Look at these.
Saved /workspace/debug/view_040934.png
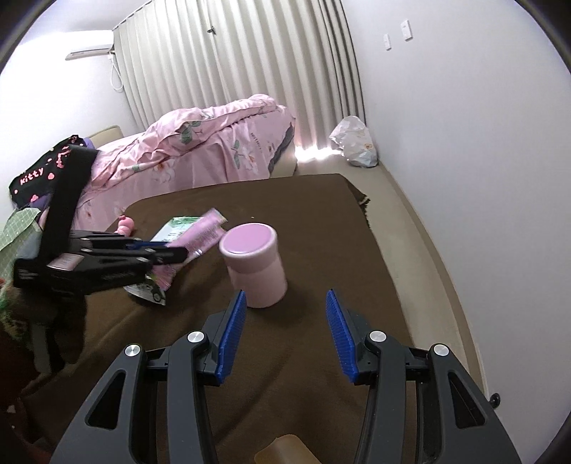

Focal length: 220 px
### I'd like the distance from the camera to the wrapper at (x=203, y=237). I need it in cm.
about 24.9 cm

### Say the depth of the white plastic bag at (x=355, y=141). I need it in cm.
about 160.1 cm

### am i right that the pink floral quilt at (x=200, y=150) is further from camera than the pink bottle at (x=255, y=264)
yes

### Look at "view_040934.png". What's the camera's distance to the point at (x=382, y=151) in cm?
about 151.1 cm

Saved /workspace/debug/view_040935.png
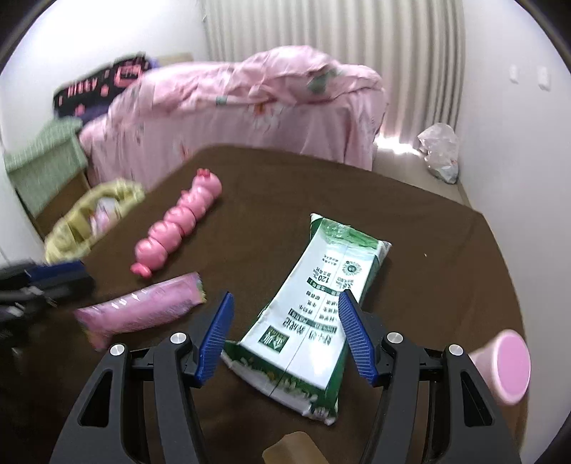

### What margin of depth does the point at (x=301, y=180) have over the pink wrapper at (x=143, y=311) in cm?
about 17.1 cm

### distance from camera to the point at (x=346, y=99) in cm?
about 39.8 cm

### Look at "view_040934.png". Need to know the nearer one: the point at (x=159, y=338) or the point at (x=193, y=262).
the point at (x=159, y=338)

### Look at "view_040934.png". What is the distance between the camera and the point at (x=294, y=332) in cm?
about 18.0 cm

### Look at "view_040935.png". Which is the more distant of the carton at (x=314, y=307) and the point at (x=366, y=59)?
the point at (x=366, y=59)

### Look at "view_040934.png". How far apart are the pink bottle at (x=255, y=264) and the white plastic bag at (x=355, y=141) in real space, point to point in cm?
about 174.0 cm

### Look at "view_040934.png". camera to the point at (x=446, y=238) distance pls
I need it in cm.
about 69.4 cm

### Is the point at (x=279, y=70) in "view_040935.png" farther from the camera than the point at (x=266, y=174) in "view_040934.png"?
no

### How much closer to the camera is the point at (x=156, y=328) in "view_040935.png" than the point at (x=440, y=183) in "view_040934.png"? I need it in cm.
55.4 cm

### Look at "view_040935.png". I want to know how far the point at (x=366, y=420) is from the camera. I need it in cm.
about 10.2 cm

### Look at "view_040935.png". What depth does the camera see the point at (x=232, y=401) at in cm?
about 11.2 cm

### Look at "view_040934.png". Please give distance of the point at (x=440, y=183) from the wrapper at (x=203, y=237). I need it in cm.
about 86.4 cm

